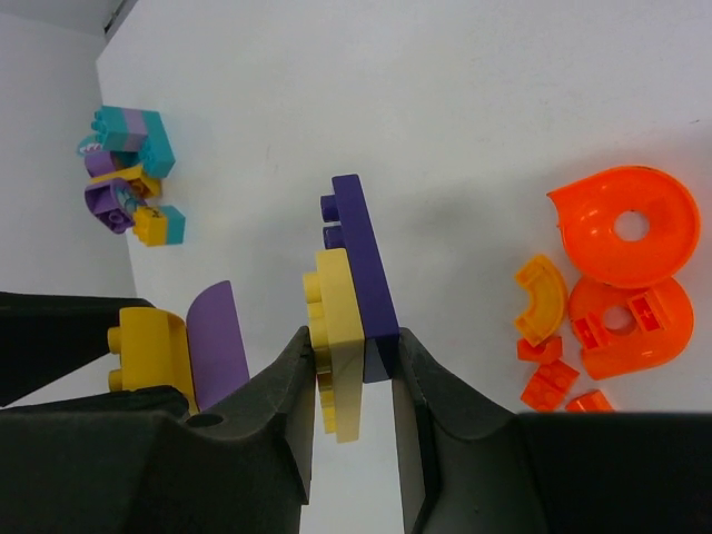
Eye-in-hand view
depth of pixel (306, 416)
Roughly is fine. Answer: Roughly 10 centimeters.
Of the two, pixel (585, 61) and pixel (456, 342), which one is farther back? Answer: Pixel (456, 342).
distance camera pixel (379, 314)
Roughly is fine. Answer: Roughly 12 centimeters.
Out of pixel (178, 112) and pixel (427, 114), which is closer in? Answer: Pixel (427, 114).
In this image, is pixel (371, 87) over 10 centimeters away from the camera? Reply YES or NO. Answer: YES.
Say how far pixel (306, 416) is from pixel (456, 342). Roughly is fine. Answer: Roughly 16 centimeters.
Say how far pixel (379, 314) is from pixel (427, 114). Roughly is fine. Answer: Roughly 16 centimeters.
